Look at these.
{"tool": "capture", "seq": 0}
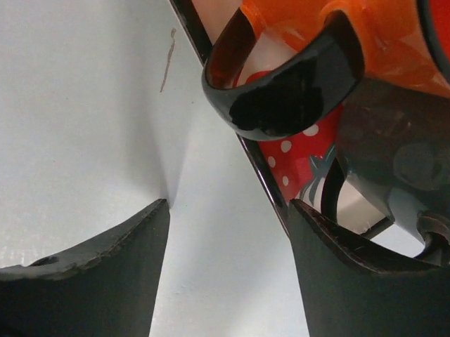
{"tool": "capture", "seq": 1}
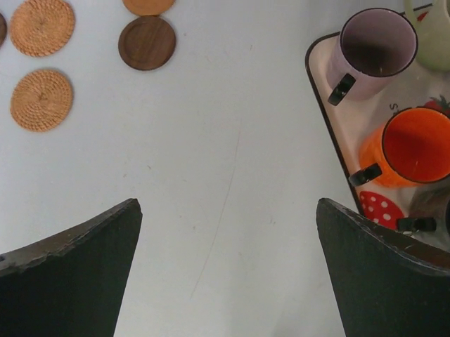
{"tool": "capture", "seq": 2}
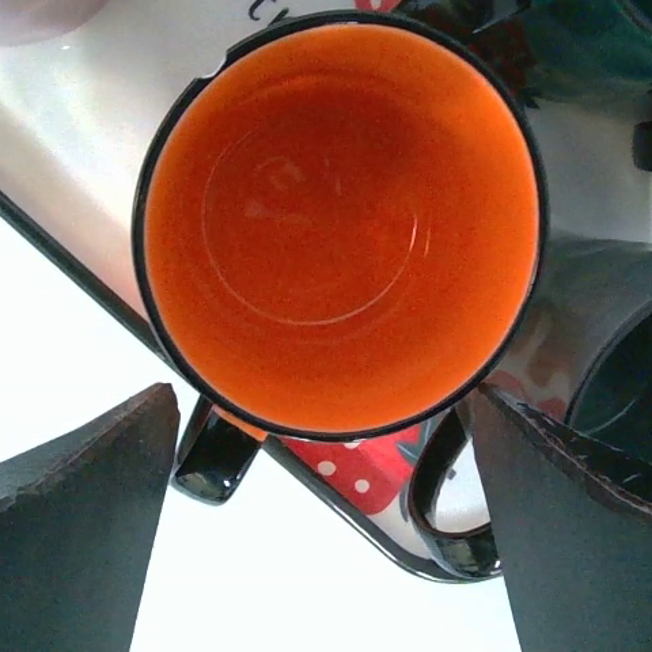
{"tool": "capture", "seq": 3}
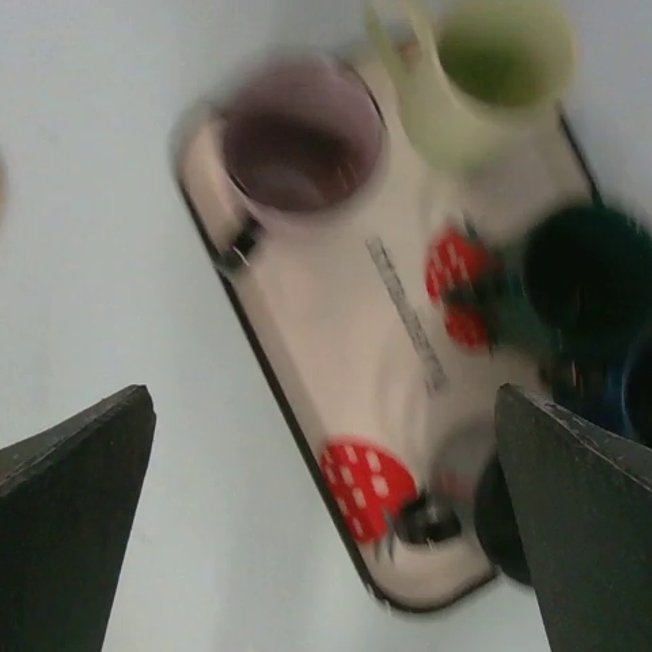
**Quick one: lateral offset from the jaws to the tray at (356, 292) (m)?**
Right by 0.021 m

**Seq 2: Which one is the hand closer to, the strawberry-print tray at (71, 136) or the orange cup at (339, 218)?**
The orange cup

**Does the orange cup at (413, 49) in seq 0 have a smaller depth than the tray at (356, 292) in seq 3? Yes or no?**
Yes

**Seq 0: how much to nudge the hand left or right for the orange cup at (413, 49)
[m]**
Right by 0.035 m

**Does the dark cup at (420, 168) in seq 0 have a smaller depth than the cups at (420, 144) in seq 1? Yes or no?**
Yes

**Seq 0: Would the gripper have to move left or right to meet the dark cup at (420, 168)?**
Right

